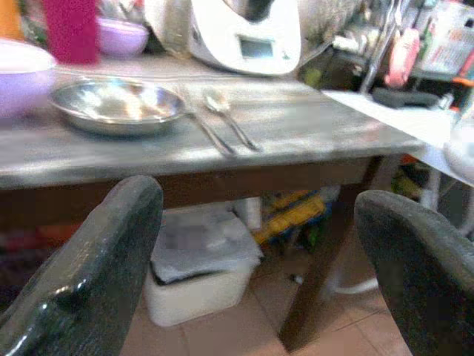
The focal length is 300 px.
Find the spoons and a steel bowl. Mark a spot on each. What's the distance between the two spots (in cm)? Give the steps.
Spoons: at (215, 102), depth ≈ 51.5 cm
Steel bowl: at (115, 104), depth ≈ 41.7 cm
Gap in the image plane ≈ 13.5 cm
Depth gap = 51.5 - 41.7 = 9.8 cm
Total distance = √(gap in the image plane² + depth gap²) = √(13.5² + 9.8²) = 16.7 cm
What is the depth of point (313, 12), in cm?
105.5
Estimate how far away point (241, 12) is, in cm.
77.8
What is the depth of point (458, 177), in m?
0.565
